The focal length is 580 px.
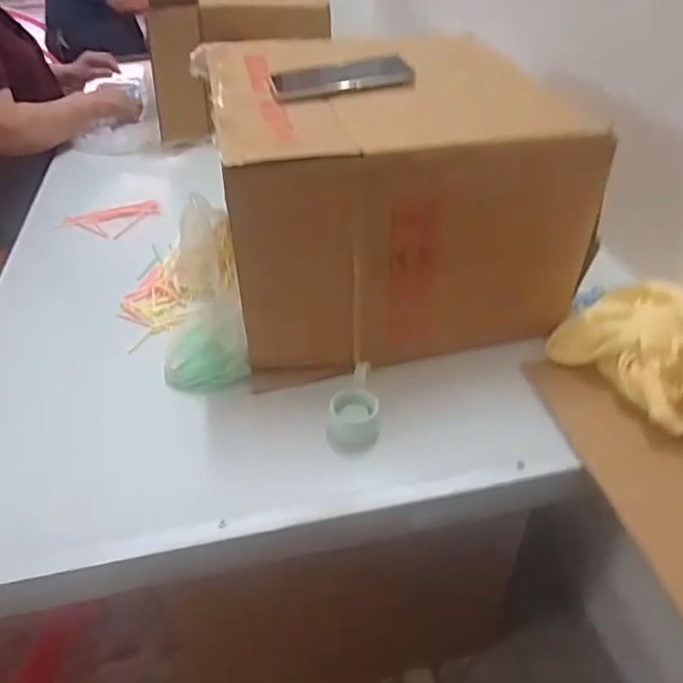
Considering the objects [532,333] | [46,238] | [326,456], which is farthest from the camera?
[46,238]

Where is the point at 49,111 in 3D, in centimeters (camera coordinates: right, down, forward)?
(-60.4, -47.7, 121.0)

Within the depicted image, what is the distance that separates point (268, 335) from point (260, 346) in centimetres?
1.8

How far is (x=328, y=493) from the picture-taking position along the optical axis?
592 mm

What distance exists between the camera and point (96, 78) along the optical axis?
5.001 feet

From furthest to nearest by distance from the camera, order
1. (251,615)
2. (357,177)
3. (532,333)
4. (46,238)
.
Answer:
(251,615)
(46,238)
(532,333)
(357,177)

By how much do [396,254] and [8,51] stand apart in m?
1.087

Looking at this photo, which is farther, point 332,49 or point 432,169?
point 332,49

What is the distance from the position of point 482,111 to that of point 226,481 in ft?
2.145

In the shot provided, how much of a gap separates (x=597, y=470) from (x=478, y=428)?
15.2cm

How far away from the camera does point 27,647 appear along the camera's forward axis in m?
0.955

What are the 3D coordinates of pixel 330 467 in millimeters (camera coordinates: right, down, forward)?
(-12, 131, 609)

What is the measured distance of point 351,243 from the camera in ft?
1.925

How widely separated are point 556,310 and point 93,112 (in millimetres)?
1117

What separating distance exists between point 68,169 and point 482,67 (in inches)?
32.98

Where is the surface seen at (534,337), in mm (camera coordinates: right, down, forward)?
(238, -5, 721)

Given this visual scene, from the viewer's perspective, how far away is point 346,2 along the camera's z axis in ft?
6.375

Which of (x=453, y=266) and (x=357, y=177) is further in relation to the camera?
(x=453, y=266)

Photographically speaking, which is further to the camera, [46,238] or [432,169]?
[46,238]

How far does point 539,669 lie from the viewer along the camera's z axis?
0.981 metres

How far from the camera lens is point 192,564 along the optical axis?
3.540 ft

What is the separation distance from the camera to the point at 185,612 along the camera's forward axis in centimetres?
105.7

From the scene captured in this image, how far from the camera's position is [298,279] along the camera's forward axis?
0.612m
